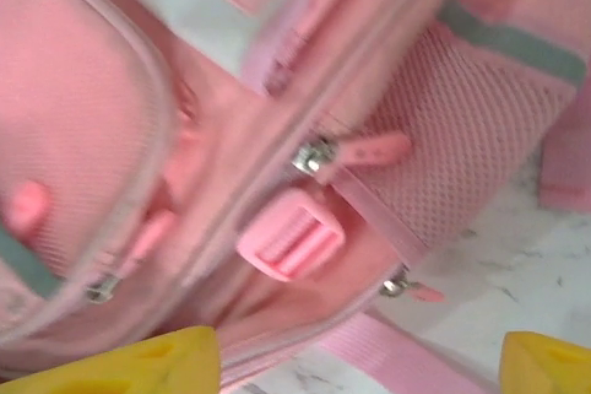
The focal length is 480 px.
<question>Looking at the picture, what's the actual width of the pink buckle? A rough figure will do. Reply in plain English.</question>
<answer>Close to 0.03 metres.</answer>
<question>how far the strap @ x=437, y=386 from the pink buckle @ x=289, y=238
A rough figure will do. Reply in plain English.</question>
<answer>About 0.11 metres apart.</answer>
